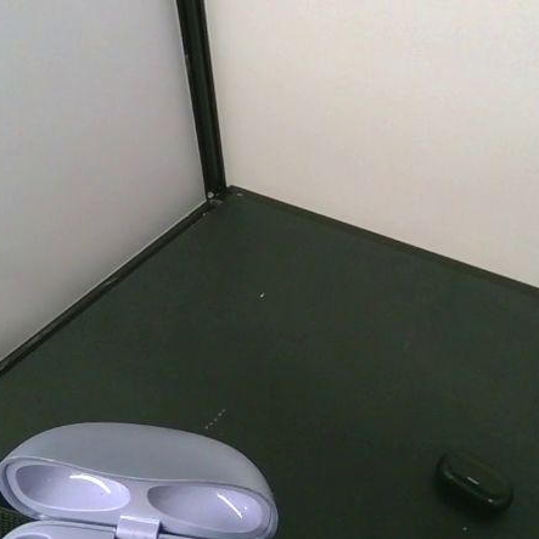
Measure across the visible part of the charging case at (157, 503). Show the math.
True size ~ 6.0 cm
Edge pixels: (10, 503), (274, 503)
Size in the image = 274 - 10 = 264 px
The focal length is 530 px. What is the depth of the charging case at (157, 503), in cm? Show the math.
Distance from the camera = focal length * true size / size in the image = 530 * 6.0 / 264 = 12.0 cm
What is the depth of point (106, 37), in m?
0.675
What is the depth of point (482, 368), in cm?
58.8
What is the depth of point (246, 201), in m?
0.882
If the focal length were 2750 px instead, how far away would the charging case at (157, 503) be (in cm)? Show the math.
Distance from the camera = focal length * true size / size in the image = 2750 * 6.0 / 264 = 62.5 cm
